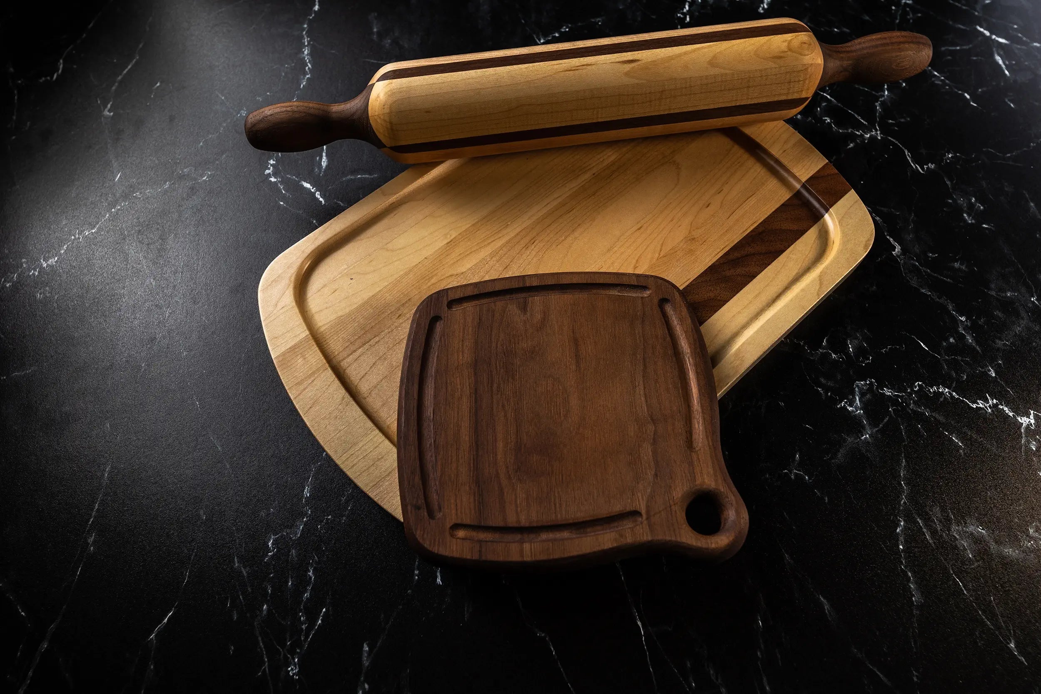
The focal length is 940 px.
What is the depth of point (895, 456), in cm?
59.6
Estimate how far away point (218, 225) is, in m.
0.686
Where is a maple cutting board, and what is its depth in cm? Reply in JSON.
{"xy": [554, 222], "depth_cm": 65.1}
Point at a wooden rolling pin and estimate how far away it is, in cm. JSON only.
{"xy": [589, 92], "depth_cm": 62.0}
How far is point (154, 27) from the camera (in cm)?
77.1
